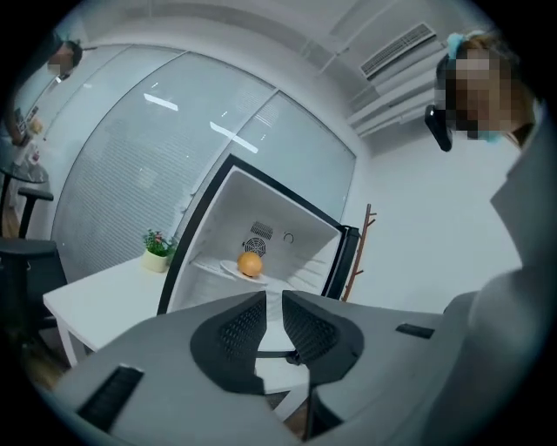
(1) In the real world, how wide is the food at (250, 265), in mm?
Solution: 67
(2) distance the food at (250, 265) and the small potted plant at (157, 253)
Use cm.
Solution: 48.3
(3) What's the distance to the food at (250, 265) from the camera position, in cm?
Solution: 33.5
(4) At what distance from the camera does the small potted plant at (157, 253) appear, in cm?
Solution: 46.0
